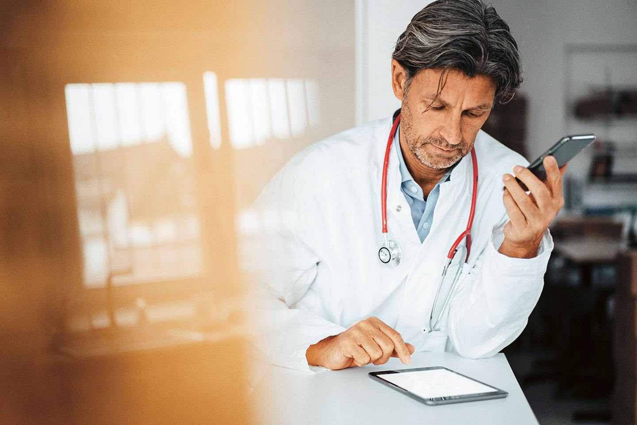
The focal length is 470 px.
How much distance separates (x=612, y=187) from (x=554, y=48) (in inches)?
55.5

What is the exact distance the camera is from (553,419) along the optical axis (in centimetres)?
209

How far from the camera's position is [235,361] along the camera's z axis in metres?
0.23

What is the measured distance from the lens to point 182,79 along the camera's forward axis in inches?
8.0

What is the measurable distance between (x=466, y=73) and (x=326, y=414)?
1.93ft

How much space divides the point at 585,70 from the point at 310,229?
4456 mm

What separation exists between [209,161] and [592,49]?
505cm

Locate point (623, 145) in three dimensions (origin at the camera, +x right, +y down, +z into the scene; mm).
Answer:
(2793, -613, 4336)

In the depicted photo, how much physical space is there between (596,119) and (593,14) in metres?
0.93

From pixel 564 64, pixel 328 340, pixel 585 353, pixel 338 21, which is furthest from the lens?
pixel 564 64

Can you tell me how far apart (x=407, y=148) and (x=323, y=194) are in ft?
0.66

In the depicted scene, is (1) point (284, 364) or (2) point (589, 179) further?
(2) point (589, 179)

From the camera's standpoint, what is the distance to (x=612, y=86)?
435 centimetres

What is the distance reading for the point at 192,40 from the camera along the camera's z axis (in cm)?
21

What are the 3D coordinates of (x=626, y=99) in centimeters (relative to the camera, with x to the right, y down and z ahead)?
(273, -100, 421)

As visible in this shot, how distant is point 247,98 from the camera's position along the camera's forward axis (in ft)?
0.74

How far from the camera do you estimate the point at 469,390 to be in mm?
617

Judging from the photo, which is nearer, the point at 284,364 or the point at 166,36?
the point at 166,36

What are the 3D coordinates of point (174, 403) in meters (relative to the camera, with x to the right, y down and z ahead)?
(-0.06, 0.08, 0.21)

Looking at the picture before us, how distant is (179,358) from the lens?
21 centimetres

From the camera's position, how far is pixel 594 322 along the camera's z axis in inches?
109

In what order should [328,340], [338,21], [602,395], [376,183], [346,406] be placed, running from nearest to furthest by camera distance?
[338,21] → [346,406] → [328,340] → [376,183] → [602,395]

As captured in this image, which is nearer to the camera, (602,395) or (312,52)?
(312,52)
